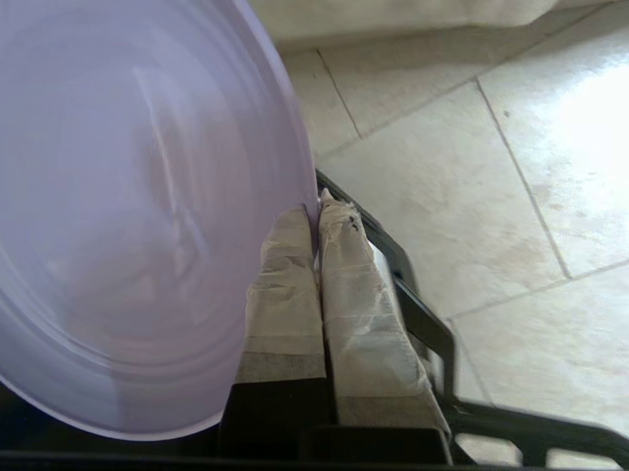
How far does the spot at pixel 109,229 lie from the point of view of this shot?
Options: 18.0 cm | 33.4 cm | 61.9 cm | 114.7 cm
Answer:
18.0 cm
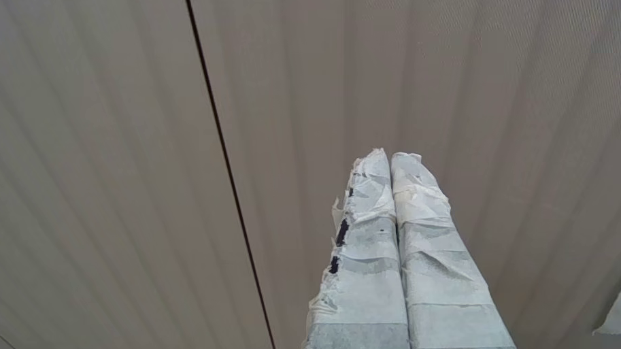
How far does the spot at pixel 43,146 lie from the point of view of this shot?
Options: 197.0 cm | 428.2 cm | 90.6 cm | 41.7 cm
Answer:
41.7 cm
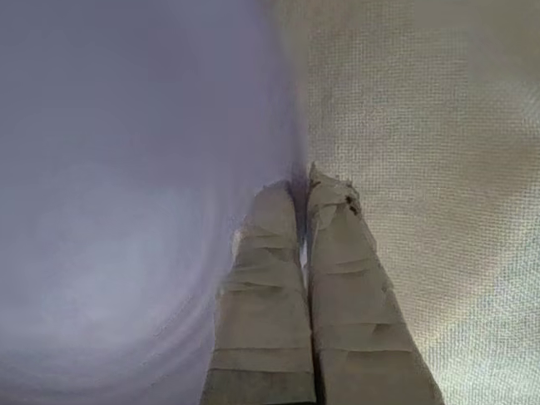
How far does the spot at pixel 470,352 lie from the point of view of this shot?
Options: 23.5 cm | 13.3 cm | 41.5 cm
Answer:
13.3 cm
